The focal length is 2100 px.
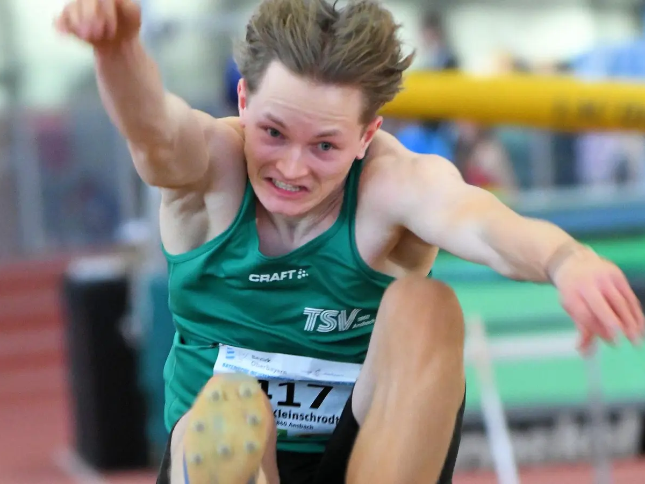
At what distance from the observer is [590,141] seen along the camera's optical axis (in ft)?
31.6

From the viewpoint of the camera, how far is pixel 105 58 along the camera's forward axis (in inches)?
112

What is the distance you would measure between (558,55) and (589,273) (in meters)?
8.87

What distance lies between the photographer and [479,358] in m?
6.55

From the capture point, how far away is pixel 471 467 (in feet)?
25.6

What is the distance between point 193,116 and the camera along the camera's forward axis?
3.17 metres

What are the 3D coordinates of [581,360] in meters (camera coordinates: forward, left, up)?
(7.86, -0.97, -0.44)

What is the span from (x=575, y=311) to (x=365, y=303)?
1.04 m

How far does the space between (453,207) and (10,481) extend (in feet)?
18.6

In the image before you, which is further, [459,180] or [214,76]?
[214,76]

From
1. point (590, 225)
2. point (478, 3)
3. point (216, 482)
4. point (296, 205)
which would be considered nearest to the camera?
point (216, 482)

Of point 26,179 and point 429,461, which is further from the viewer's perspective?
point 26,179

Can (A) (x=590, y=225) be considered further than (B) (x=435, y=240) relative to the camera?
Yes

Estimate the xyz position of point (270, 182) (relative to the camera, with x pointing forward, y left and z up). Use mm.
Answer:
(3179, 79, 91)

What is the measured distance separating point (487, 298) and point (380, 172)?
4848 millimetres

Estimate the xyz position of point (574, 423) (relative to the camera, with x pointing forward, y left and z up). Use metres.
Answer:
(7.98, -0.96, -0.69)

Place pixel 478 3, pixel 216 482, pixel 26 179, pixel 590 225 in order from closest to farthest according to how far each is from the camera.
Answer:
pixel 216 482 < pixel 590 225 < pixel 478 3 < pixel 26 179

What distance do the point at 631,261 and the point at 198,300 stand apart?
4.82 meters

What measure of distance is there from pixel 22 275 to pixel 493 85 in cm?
848

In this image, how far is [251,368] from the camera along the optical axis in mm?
3363

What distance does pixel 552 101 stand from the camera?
6.01m

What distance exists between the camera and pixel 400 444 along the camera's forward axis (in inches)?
119

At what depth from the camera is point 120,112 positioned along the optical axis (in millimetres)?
2924
